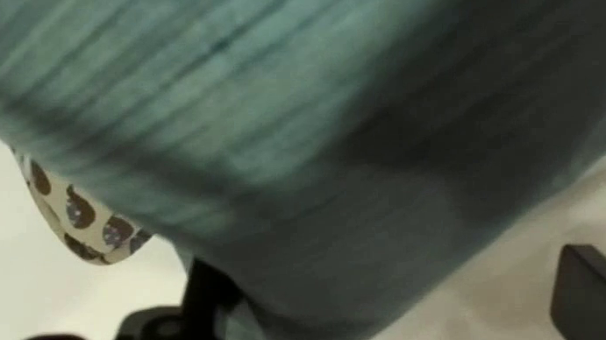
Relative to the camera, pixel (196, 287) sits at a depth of 130 mm.
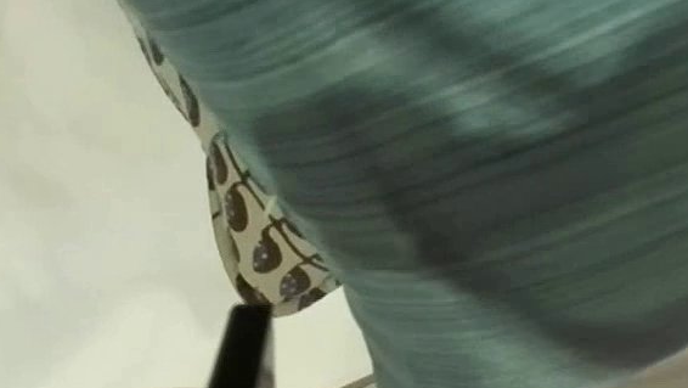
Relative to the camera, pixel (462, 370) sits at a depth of 178 mm.
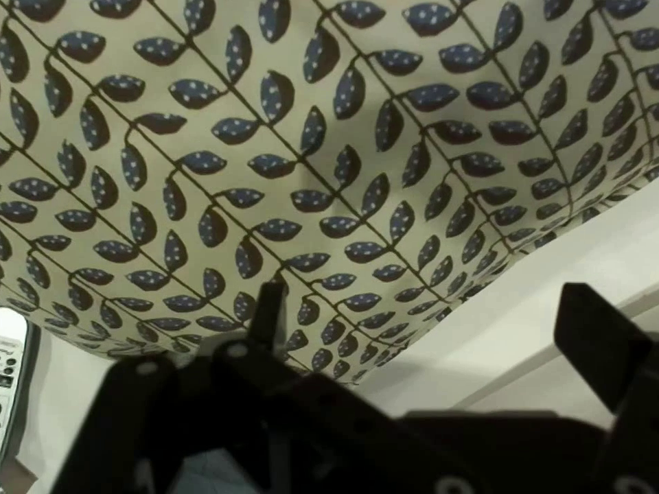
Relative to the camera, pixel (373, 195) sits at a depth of 224 mm.
